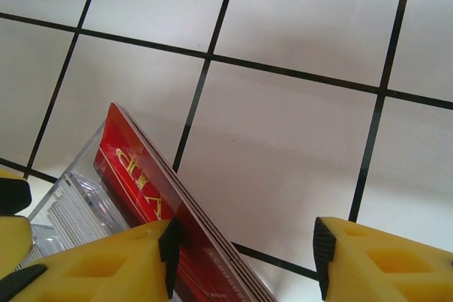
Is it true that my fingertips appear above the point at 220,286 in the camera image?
Yes.
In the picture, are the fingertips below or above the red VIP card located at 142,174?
Below.
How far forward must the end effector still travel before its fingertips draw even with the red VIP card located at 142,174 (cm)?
Approx. 0.9 centimeters.
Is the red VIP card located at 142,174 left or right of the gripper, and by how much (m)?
Left by 0.033 meters.
